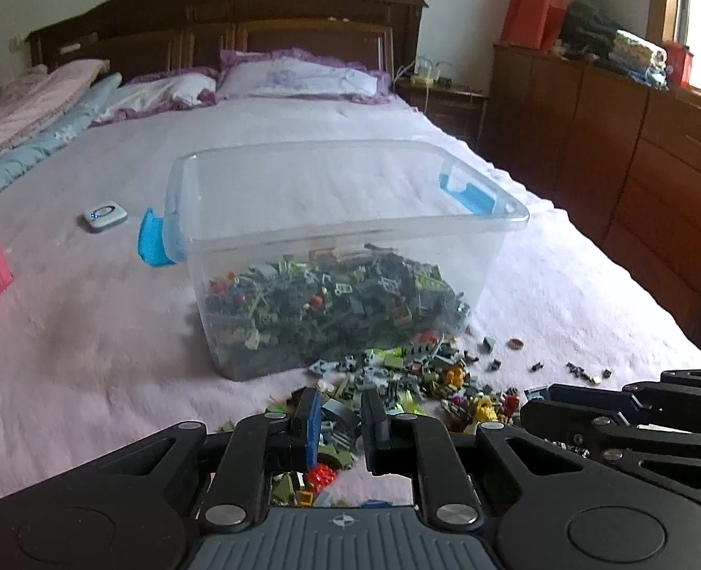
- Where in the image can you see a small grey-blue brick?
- (337, 413)
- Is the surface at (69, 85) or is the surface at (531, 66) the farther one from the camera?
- The surface at (531, 66).
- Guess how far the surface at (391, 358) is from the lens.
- 13.1 inches.
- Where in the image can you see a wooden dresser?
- (650, 166)
